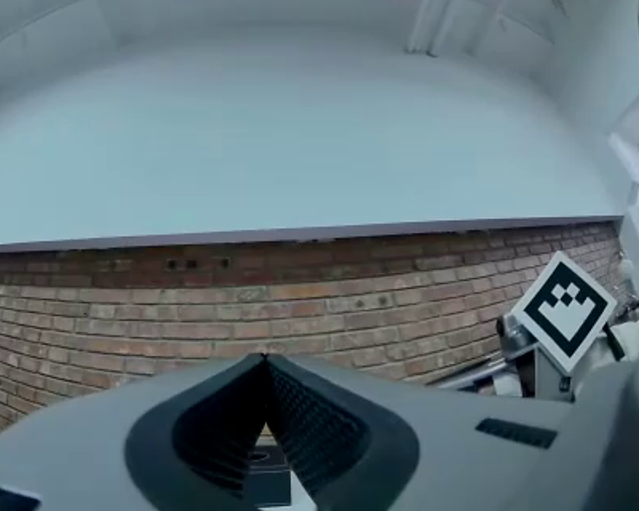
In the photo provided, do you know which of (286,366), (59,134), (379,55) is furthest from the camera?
(379,55)

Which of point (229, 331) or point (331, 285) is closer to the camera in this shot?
point (229, 331)

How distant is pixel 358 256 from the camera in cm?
93.1

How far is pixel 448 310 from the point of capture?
36.29 inches

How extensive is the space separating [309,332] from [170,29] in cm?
227.1

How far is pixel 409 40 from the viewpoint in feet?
4.542

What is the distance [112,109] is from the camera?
2.679 ft

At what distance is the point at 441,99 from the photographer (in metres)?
1.261

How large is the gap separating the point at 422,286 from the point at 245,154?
0.857 m

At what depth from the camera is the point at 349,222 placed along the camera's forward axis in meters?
0.809

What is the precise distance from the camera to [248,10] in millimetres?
1205

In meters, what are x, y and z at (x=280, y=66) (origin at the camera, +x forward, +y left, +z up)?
(1.111, 0.182, 1.068)

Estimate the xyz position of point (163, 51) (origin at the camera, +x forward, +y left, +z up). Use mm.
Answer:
(1056, 983, 1366)

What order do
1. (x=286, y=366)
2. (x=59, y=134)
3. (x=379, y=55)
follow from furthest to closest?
(x=379, y=55) > (x=59, y=134) > (x=286, y=366)

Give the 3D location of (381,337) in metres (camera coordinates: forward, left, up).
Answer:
(0.834, -0.217, -0.286)

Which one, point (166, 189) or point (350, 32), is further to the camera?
point (350, 32)

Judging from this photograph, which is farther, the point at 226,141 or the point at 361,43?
the point at 361,43

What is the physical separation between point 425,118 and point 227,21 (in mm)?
1606

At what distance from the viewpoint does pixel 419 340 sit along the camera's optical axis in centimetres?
85.6

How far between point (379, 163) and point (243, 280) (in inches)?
27.46

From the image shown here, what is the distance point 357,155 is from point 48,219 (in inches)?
50.98

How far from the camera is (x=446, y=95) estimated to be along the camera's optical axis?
4.261 feet

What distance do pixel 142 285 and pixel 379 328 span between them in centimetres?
86.4
